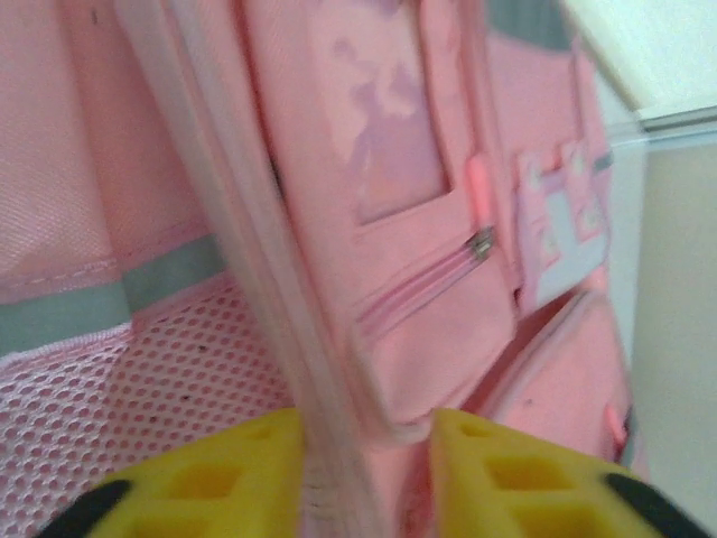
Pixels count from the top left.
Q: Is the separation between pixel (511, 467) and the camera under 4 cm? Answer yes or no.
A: No.
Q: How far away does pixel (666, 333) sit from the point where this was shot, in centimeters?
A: 63.3 cm.
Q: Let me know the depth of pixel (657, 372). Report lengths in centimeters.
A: 63.4 cm.
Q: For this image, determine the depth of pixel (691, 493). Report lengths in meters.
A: 0.591 m.
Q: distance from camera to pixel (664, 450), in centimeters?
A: 61.5 cm.
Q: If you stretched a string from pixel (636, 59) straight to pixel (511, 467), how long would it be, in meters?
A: 0.594 m.
